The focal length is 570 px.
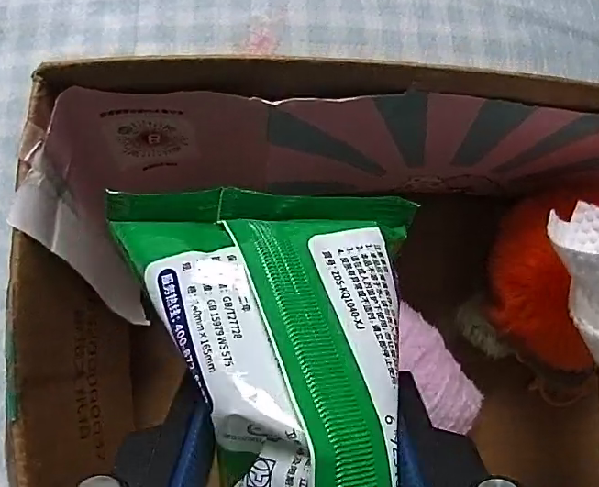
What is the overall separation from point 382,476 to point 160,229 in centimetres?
6.8

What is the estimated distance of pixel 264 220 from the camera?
12.2 centimetres

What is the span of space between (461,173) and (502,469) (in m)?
0.131

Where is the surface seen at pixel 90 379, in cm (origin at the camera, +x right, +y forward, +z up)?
(-6.6, 16.6, -4.3)

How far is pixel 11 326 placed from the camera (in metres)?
0.124

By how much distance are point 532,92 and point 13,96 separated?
0.223 m

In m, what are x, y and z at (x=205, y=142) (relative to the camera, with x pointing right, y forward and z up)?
(-0.030, 0.179, 0.032)

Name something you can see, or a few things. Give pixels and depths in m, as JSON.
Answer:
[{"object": "green wet-wipe pack", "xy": [282, 361], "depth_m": 0.099}, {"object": "open cardboard box", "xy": [62, 323], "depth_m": 0.150}]

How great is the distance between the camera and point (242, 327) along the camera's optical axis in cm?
10.2

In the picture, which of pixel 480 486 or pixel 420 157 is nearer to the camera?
pixel 480 486

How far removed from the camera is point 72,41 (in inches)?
9.68

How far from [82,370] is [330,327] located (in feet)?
0.306

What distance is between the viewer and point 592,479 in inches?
8.96

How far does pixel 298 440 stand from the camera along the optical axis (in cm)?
9.2

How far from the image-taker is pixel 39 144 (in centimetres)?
13.6

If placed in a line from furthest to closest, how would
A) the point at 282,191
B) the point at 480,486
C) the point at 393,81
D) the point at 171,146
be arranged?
the point at 282,191 → the point at 171,146 → the point at 393,81 → the point at 480,486

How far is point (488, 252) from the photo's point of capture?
0.782 feet

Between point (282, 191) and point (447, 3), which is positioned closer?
point (282, 191)
